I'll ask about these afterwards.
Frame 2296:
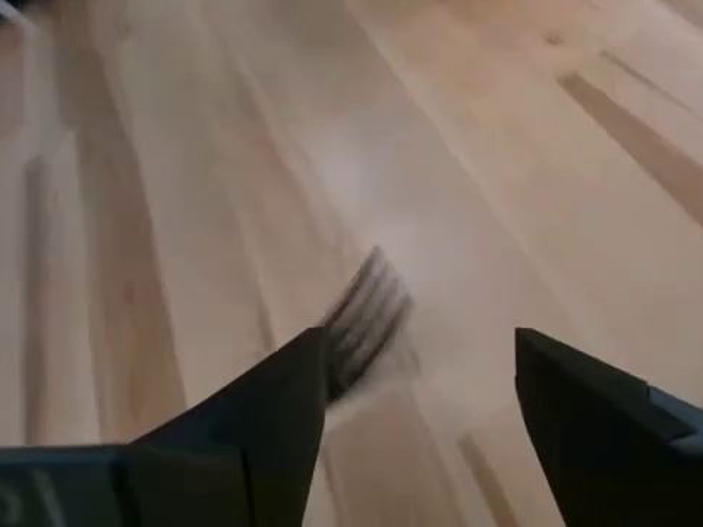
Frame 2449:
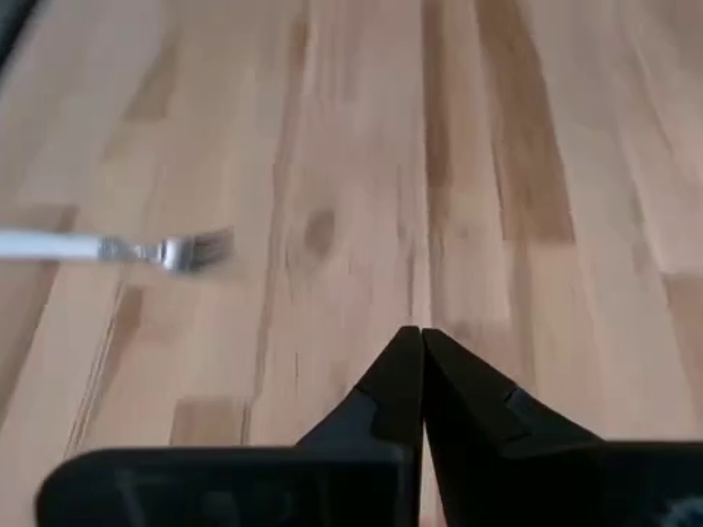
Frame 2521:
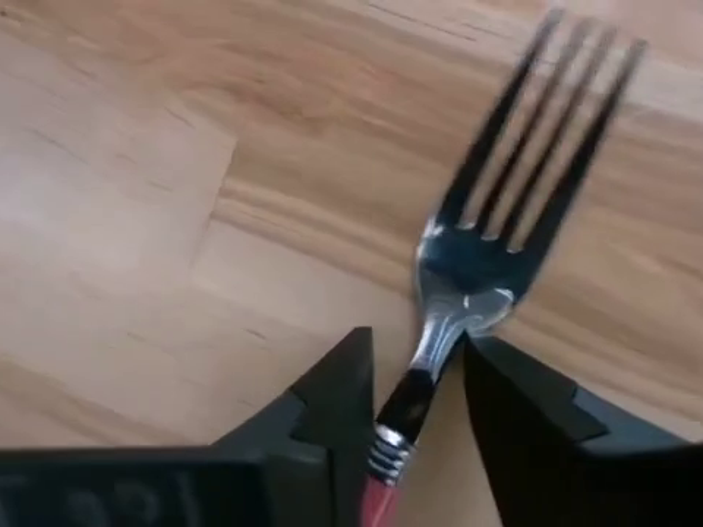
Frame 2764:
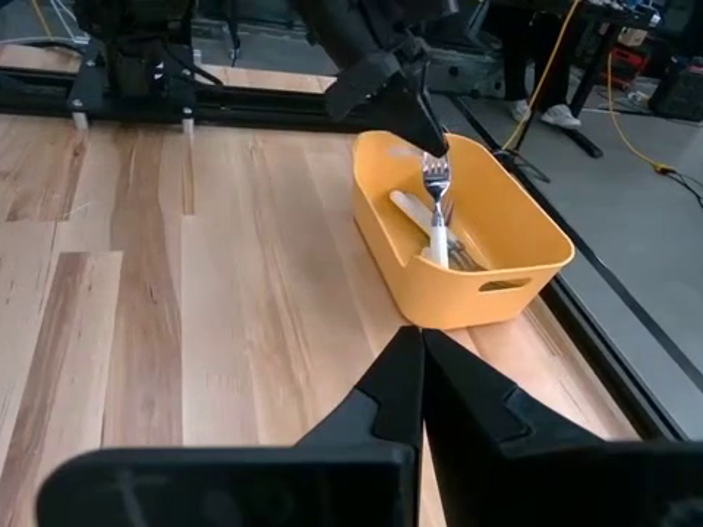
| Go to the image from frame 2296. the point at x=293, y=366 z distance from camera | 3.2 in |
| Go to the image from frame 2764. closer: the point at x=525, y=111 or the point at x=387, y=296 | the point at x=387, y=296 |
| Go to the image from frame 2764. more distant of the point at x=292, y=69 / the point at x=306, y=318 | the point at x=292, y=69 |
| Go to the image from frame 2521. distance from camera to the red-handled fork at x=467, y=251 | 4.1 in |
